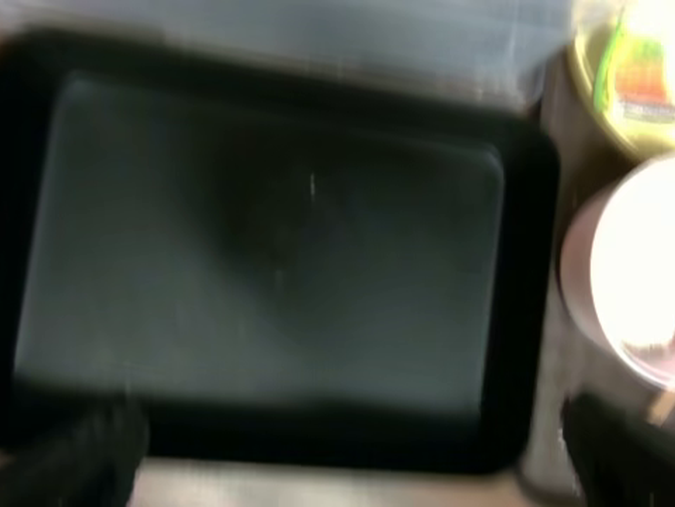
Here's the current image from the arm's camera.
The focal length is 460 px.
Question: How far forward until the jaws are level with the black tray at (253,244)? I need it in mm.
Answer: 151

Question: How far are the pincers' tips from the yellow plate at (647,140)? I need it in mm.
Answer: 279

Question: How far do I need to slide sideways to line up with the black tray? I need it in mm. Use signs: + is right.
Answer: -51

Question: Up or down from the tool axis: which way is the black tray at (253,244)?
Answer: down

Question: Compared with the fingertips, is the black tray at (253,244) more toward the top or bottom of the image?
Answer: top

